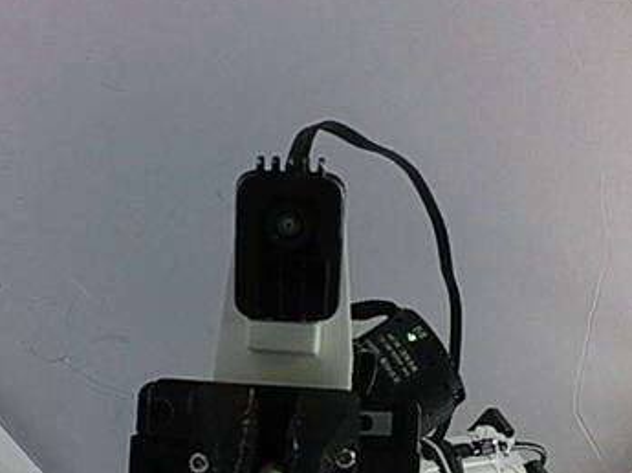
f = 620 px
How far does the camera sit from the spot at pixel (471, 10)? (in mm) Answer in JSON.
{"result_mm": 688}
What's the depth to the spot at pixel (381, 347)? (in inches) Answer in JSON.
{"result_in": 11.5}
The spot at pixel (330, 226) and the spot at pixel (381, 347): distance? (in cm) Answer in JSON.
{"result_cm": 10.6}
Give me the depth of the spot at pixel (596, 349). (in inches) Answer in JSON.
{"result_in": 28.2}
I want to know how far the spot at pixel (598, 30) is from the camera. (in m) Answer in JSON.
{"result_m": 0.691}
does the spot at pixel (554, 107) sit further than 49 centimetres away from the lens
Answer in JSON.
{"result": true}
